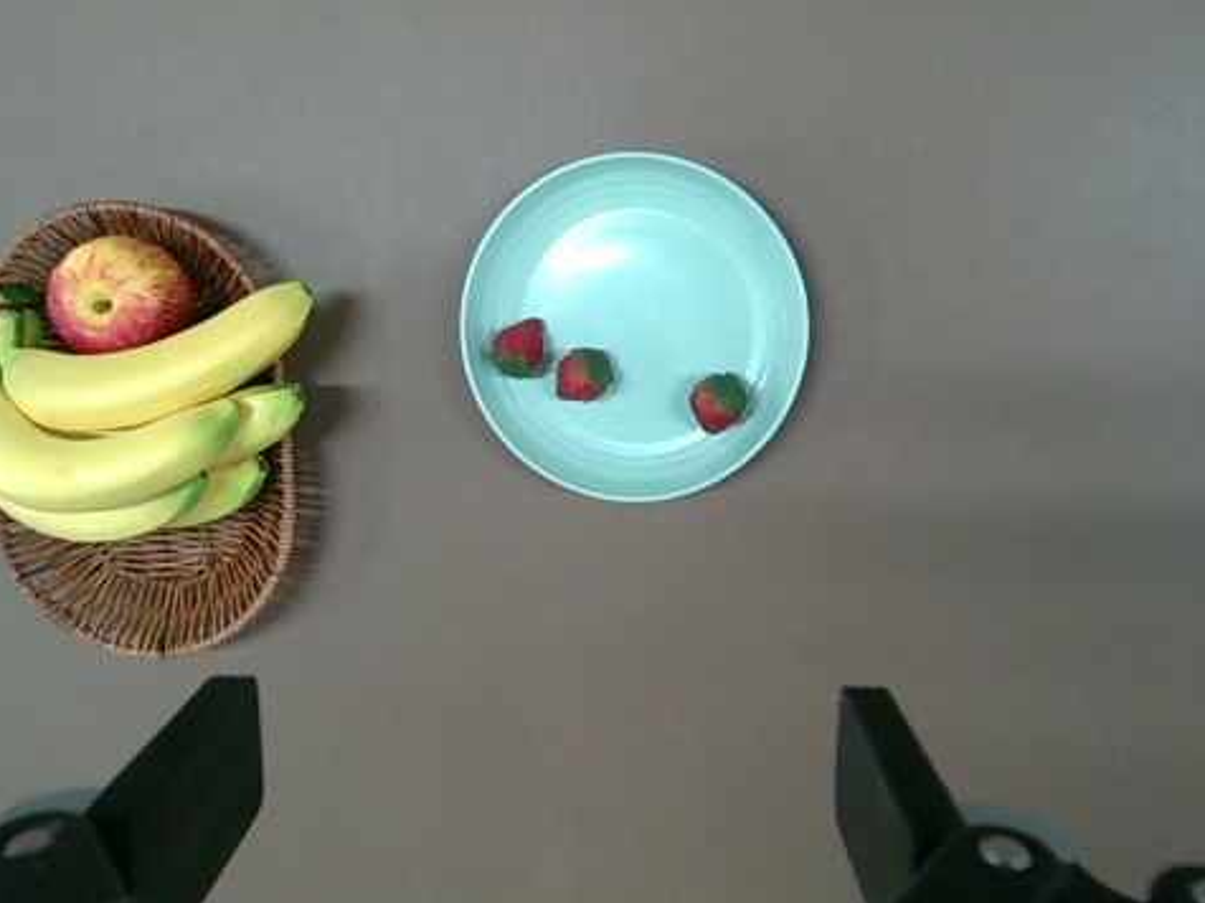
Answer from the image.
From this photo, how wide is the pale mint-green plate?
7.9 inches
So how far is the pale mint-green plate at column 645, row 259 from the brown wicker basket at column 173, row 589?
14.6 inches
